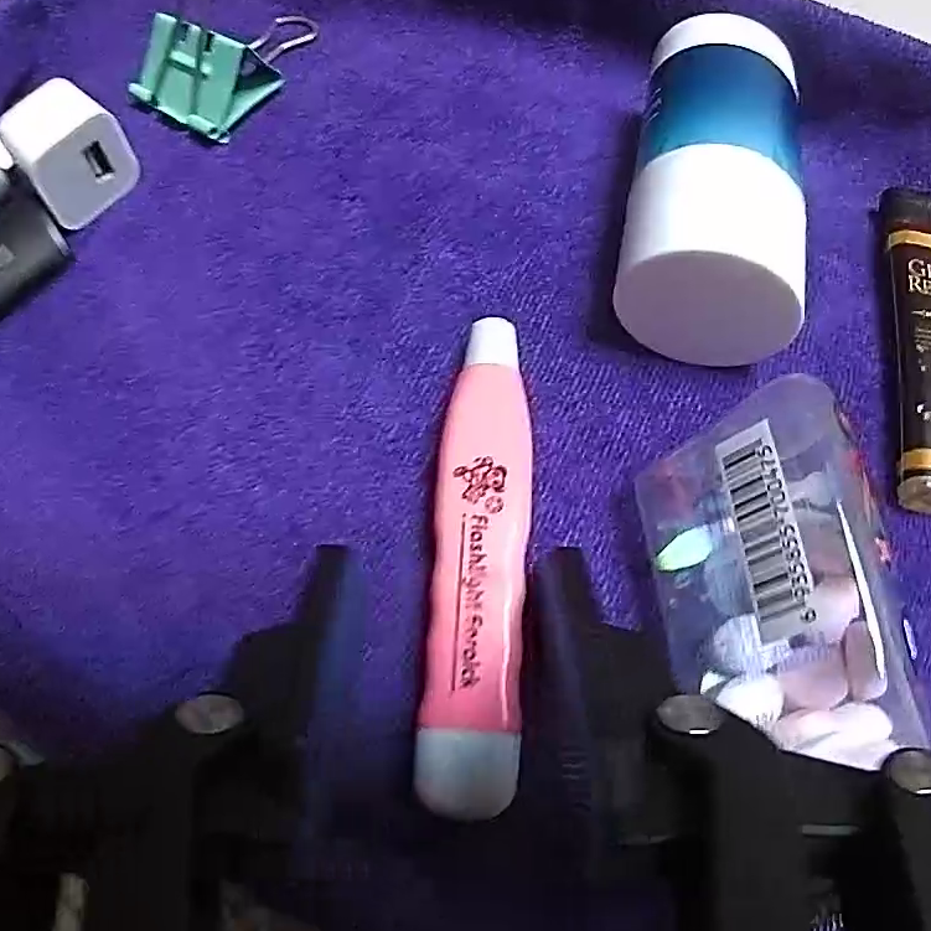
To push the purple towel at pixel (119, 484) aside, should the gripper travel along the left or right part of the frame?
=> left
Is there more horizontal room between the purple towel at pixel (119, 484) and the left edge of the photo than between it and the right edge?
=> no
